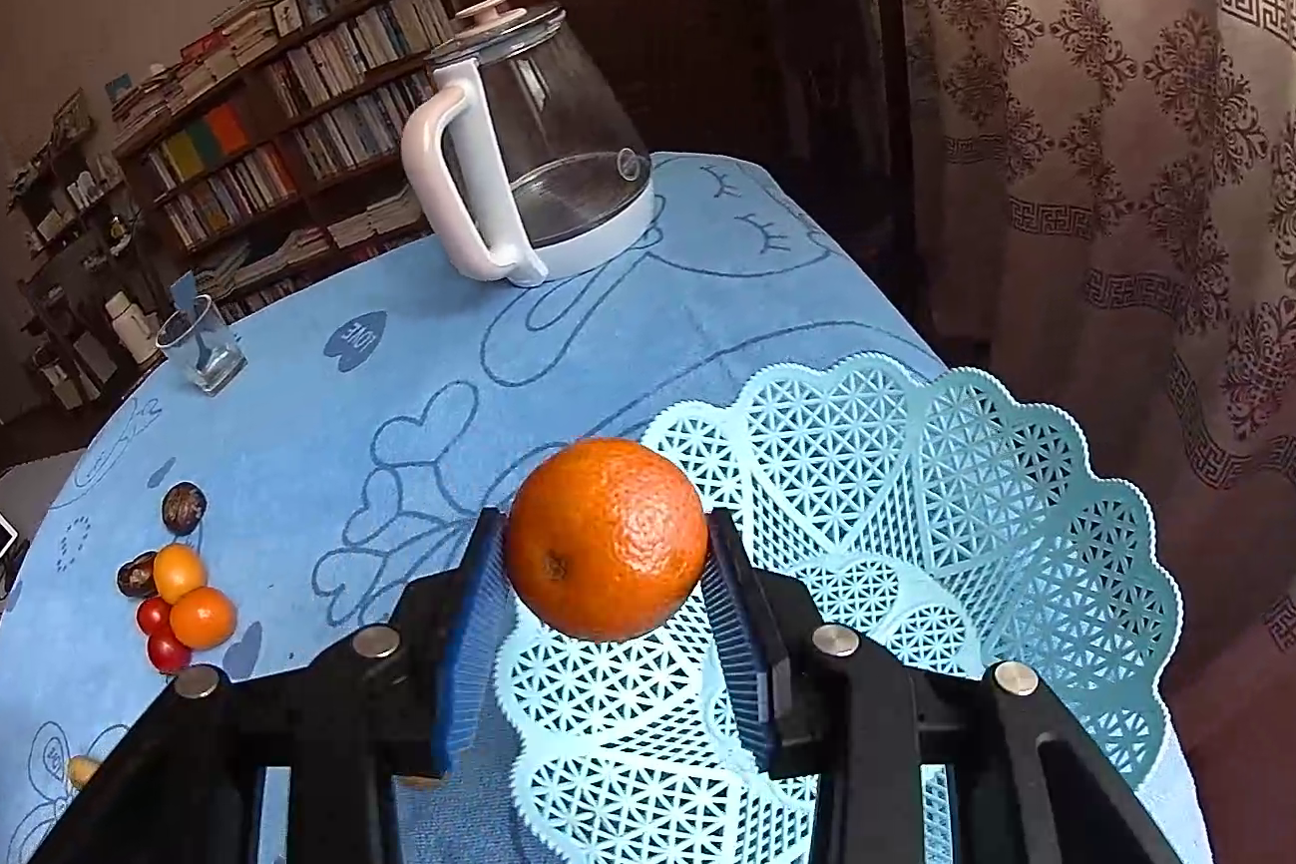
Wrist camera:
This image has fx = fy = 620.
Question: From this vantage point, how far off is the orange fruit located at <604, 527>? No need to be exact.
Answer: The depth is 10 centimetres.

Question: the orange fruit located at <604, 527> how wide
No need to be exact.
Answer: Roughly 4 centimetres.

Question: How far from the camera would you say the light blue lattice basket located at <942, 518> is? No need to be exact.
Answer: About 20 centimetres.

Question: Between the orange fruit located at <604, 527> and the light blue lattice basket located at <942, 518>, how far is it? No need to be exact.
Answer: Approximately 17 centimetres.

